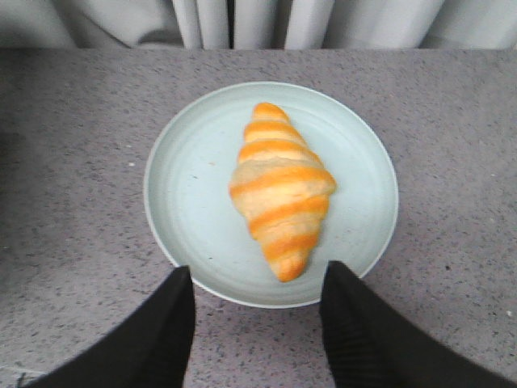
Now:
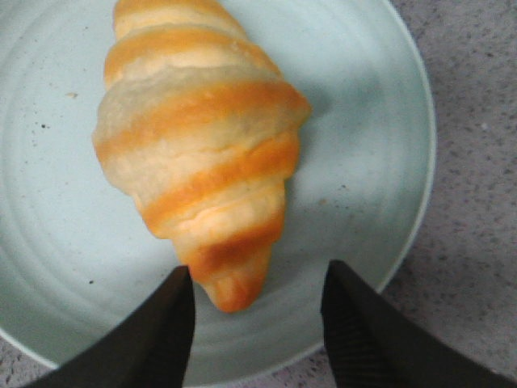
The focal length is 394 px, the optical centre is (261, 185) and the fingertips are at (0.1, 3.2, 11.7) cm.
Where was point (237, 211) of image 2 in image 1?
[298, 226]
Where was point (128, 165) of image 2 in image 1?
[250, 197]
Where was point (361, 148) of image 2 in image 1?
[359, 212]
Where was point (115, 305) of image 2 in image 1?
[222, 271]
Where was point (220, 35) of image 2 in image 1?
[299, 146]
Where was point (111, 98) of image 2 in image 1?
[245, 166]
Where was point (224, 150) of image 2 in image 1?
[297, 196]
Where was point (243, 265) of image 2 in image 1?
[296, 254]
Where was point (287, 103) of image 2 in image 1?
[327, 180]
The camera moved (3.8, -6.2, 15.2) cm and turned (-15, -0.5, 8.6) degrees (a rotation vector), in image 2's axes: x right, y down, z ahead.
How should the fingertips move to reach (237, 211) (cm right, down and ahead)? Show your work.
In image 1: (298, 226)
Lens distortion: small
Corrected for the turn = (298, 226) rotated by (15, 0.5, -8.6) degrees = (300, 116)
Parallax in y = 116 - 211 = -95 px
Pixels from centre = 116 - 185 = -69 px
Depth = (focal length * move down - pixels from centre * move ahead) / parallax = (394 * (-6.2) - (-69) * 15.2) / (-95) = (-2442.8 - (-1048.8)) / (-95) = -1394 / (-95) = 14.7 cm
Right of the camera = (x - centre x) * depth / focal length = (237 - 261) * 14.7 / 394 = -0.9 cm
Down from the camera = (y - centre y) * depth / focal length = (211 - 185) * 14.7 / 394 = 1.0 cm
Offset = (right, down, depth) - fingertips = (-0.9, 1.0, 14.7) - (0.1, 3.2, 11.7) = (-1.0, -2.2, 3.0) cm
Would the fingertips close on that exact spot? no
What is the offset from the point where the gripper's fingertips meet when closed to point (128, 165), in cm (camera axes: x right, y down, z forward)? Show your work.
In image 1: (250, 197)
Lens distortion: small
Corrected for the turn = (250, 197) rotated by (15, 0.5, -8.6) degrees = (247, 94)
Parallax in x = 247 - 128 = 119 px
Pixels from centre = 247 - 261 = -14 px
Depth = (focal length * move right - pixels from centre * move ahead) / parallax = (394 * 3.8 - (-14) * 15.2) / 119 = (1497.2 - (-212.8)) / 119 = 1710 / 119 = 14.4 cm
Right of the camera = (x - centre x) * depth / focal length = (128 - 261) * 14.4 / 394 = -4.9 cm
Down from the camera = (y - centre y) * depth / focal length = (165 - 185) * 14.4 / 394 = -0.7 cm
Offset = (right, down, depth) - fingertips = (-4.9, -0.7, 14.4) - (0.1, 3.2, 11.7) = (-5.0, -3.9, 2.7) cm
Would the fingertips close on that exact spot? no
